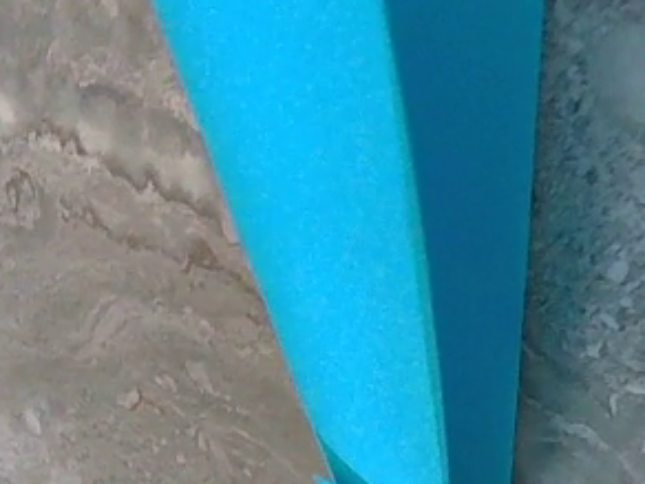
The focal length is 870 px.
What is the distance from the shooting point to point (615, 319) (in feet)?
0.385

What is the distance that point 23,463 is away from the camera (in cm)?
33.6

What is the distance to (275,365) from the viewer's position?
187 millimetres

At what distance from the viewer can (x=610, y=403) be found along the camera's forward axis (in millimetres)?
122

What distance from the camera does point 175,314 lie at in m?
0.213

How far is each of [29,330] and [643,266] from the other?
22.3 centimetres

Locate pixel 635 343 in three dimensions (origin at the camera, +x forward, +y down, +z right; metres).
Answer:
(0.116, 0.014, 0.044)

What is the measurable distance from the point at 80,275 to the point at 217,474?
67 millimetres

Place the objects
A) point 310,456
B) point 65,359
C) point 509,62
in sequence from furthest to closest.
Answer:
point 65,359, point 310,456, point 509,62

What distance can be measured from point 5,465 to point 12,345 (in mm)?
75

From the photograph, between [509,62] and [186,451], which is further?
[186,451]

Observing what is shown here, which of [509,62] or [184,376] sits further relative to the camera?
[184,376]

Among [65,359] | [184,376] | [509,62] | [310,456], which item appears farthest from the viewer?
[65,359]

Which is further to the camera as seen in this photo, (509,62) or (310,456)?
(310,456)

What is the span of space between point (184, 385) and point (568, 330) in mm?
121

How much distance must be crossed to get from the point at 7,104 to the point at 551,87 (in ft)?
0.573

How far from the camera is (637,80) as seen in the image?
105 millimetres

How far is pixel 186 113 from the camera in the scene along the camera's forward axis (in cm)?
18.4

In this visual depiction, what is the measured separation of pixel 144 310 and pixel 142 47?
6.8 cm

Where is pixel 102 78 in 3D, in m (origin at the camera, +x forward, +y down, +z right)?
(0.206, -0.036, -0.049)

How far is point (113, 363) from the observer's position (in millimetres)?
248

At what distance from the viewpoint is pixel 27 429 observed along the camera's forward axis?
0.320 m

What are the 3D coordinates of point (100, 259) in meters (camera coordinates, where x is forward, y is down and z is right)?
(0.234, 0.005, -0.057)
